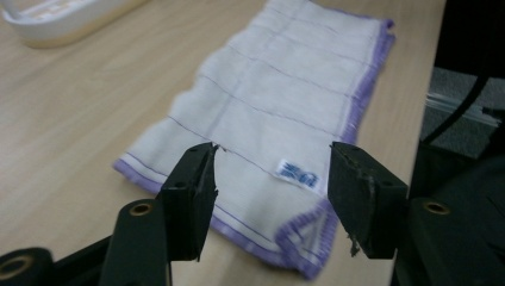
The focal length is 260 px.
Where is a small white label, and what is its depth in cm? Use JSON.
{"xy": [290, 172], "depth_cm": 16.5}
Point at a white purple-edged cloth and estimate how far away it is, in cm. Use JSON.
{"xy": [274, 103], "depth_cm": 20.5}
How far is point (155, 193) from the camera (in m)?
0.155
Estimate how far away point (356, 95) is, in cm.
21.0
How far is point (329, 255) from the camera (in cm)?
13.6
